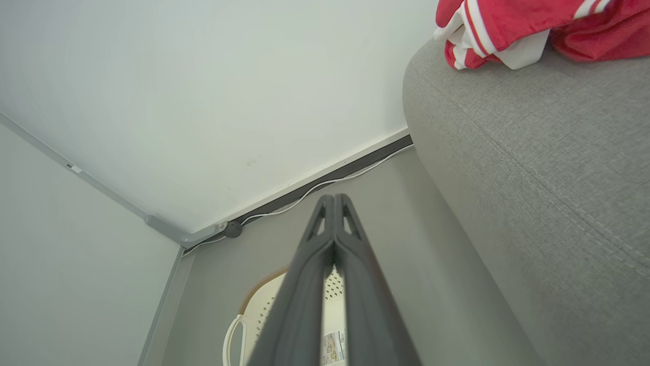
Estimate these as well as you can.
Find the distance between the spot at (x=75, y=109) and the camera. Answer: 59.2cm
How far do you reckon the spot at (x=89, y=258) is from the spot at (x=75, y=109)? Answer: 36.6cm
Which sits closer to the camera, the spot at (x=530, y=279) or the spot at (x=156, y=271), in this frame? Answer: The spot at (x=530, y=279)
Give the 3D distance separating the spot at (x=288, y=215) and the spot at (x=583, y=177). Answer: 70.1cm
